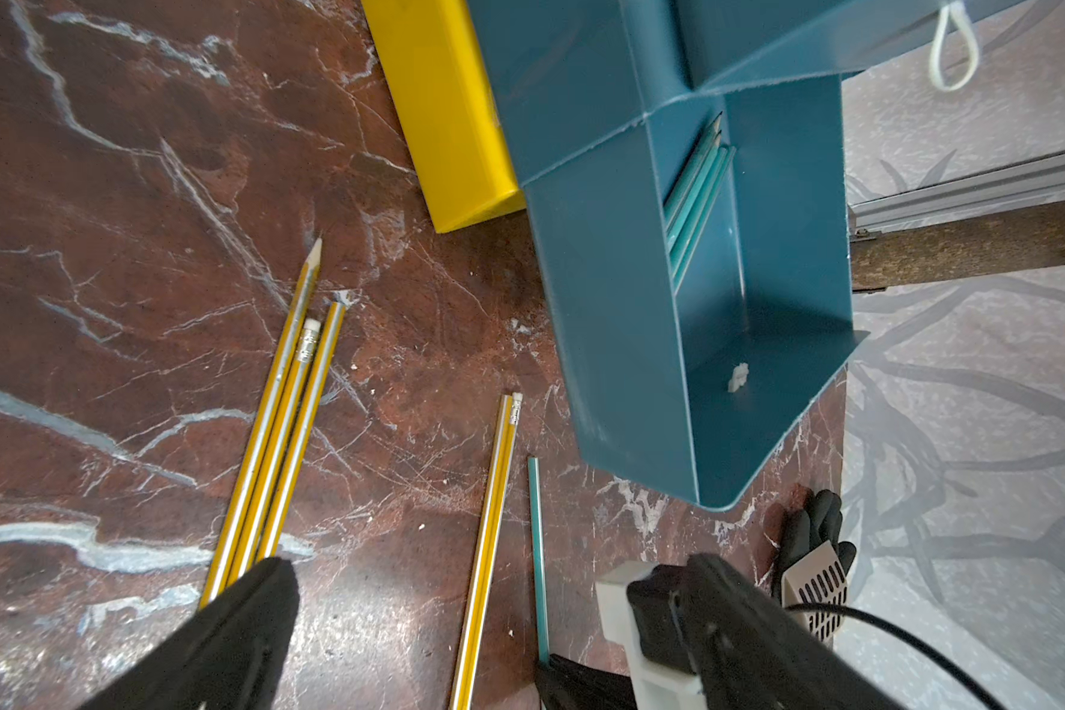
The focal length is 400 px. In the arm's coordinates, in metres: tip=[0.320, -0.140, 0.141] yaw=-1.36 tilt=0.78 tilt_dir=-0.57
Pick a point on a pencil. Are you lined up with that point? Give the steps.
Pencil: pixel (308, 273)
Going straight down, the gripper lands at: (340, 469)
Error right in the picture ≈ -0.018 m
Error up in the picture ≈ 0.090 m
Picture right, in the arm's axes = (cos(yaw), sin(yaw)) = (cos(-1.36), sin(-1.36)) = (0.209, -0.978)
Picture up, in the arm's axes = (-sin(yaw), cos(yaw)) = (0.978, 0.209)
Move = error right × picture right + error up × picture up = -0.018 × (0.209, -0.978) + 0.090 × (0.978, 0.209) = (0.084, 0.036) m
New position = tip + move = (0.320, -0.140) + (0.084, 0.036) = (0.404, -0.104) m
Length of the move = √(0.084² + 0.036²) = 0.091 m
Lined up (within 0.02 m)? 0.091 ≥ 0.02, so no
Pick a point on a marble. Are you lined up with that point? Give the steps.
Marble: pixel (148, 137)
Going straight down, the gripper lands at: (340, 469)
Error right in the picture ≈ -0.078 m
Error up in the picture ≈ 0.135 m
Picture right, in the arm's axes = (cos(yaw), sin(yaw)) = (cos(-1.36), sin(-1.36)) = (0.209, -0.978)
Picture up, in the arm's axes = (-sin(yaw), cos(yaw)) = (0.978, 0.209)
Move = error right × picture right + error up × picture up = -0.078 × (0.209, -0.978) + 0.135 × (0.978, 0.209) = (0.116, 0.104) m
New position = tip + move = (0.320, -0.140) + (0.116, 0.104) = (0.436, -0.036) m
Length of the move = √(0.116² + 0.104²) = 0.156 m
Lined up (within 0.02 m)? 0.156 ≥ 0.02, so no
